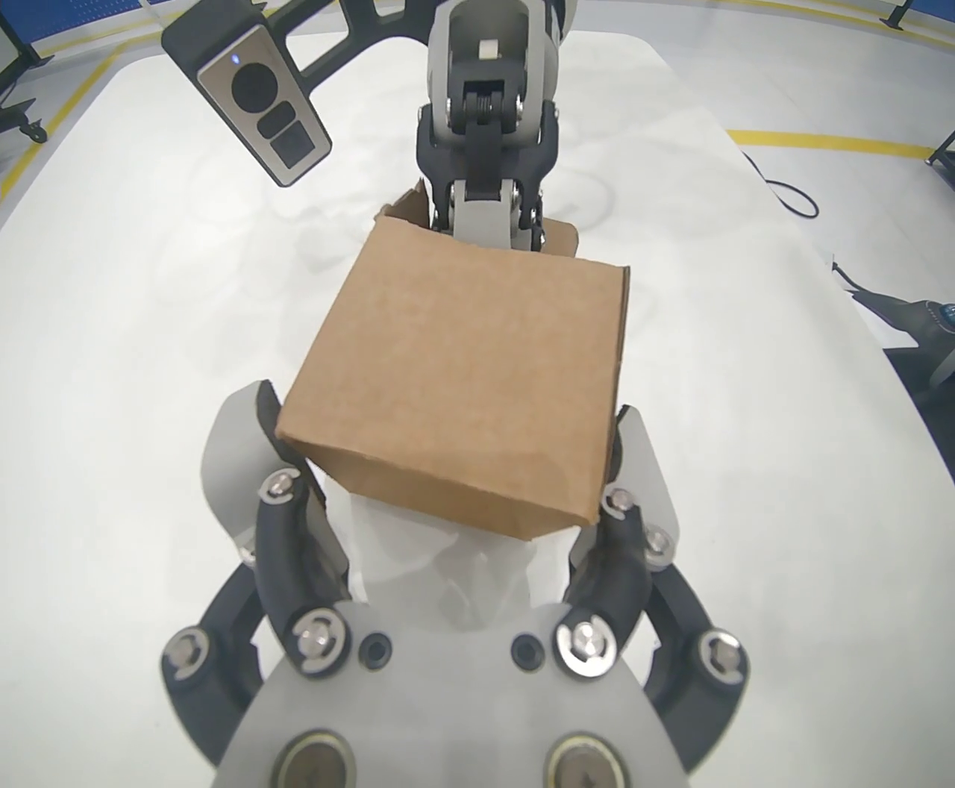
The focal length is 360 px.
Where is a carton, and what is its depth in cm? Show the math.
Location: (461, 387)
Edges: (310, 348), (612, 411)
Apparent size = √((612 - 310)² + (411 - 348)²) = 309 px
True size ≈ 8.1 cm
Depth = focal length · true size / apparent size = 360 · 8.1 / 309 = 9.4 cm
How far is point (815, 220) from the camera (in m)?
1.081
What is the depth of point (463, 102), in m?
0.100
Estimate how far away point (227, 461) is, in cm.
8.4
